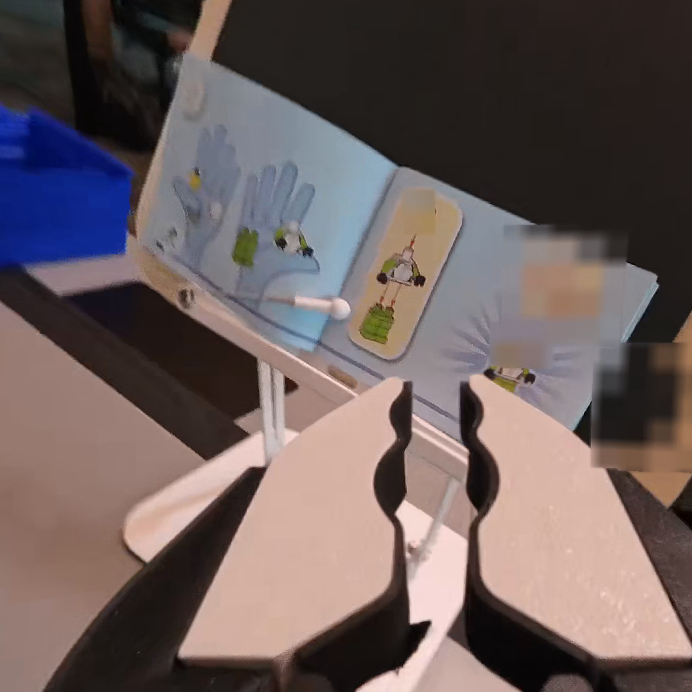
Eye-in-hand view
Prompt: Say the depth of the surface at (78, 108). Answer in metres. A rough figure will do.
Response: 3.32

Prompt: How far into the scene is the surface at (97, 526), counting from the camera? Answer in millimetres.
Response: 364

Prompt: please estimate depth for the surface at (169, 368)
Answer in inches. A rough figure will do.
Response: 21

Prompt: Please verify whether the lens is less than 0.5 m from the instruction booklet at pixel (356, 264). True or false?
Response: True.

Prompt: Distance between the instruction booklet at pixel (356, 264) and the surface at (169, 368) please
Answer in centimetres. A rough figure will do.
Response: 32

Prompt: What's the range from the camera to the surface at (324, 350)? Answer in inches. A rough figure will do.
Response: 11

